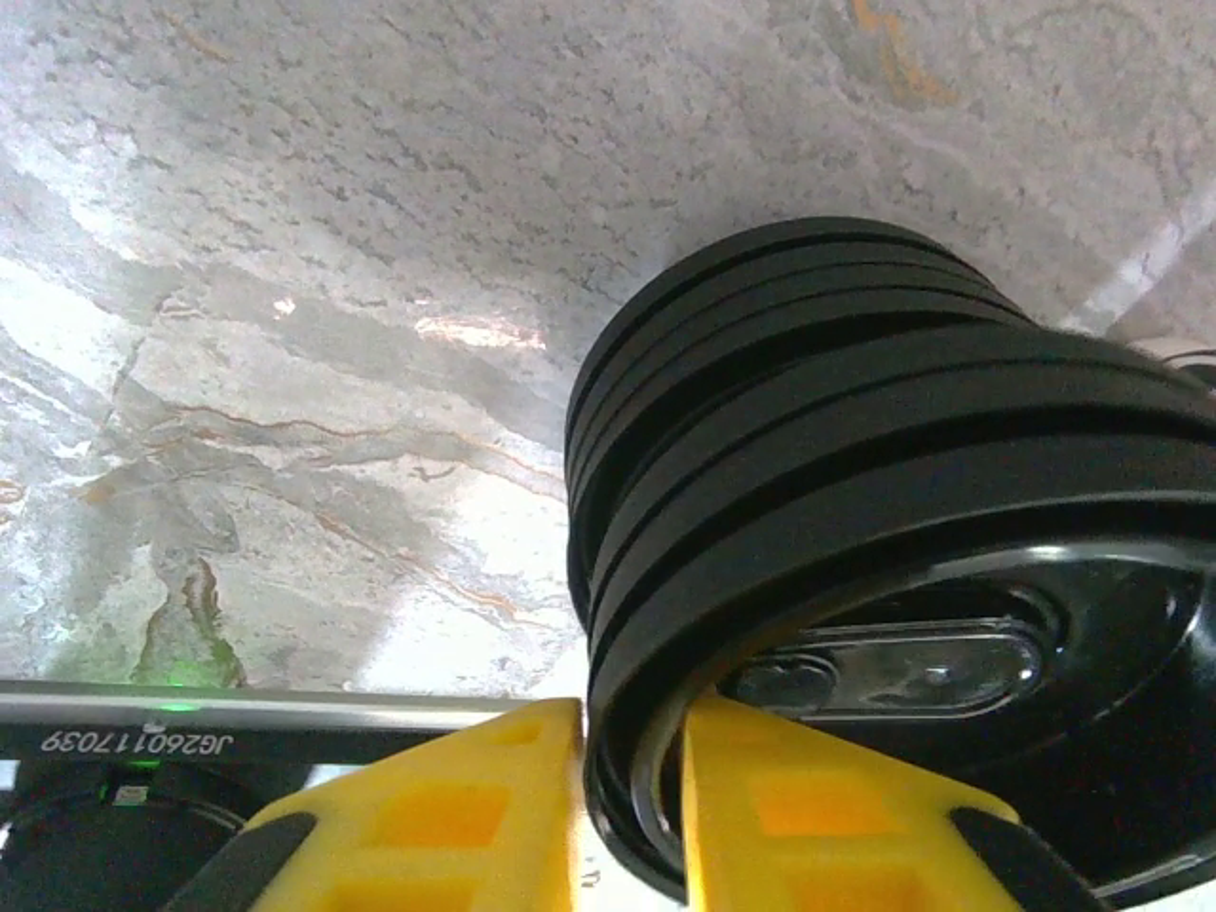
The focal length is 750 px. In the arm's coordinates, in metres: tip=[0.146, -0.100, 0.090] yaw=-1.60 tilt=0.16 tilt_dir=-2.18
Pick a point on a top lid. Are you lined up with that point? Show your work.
Top lid: pixel (895, 669)
Spot straight below the gripper: (627, 737)
Error right in the image ≈ 0.038 m
Error up in the image ≈ 0.000 m
Image right, in the arm's axes = (cos(yaw), sin(yaw)) = (cos(-1.60), sin(-1.60)) = (-0.029, -1.000)
Image up, in the arm's axes = (-sin(yaw), cos(yaw)) = (1.000, -0.029)
Move = error right · image right + error up · image up = 0.038 · (-0.029, -1.000) + 0.000 · (1.000, -0.029) = (-0.001, -0.038) m
Target = tip + move = (0.146, -0.100) + (-0.001, -0.038) = (0.145, -0.138) m
Distance to move = √((-0.001)² + (-0.038)²) = 0.038 m
Lined up (within 0.02 m)? 0.038 ≥ 0.02, so no
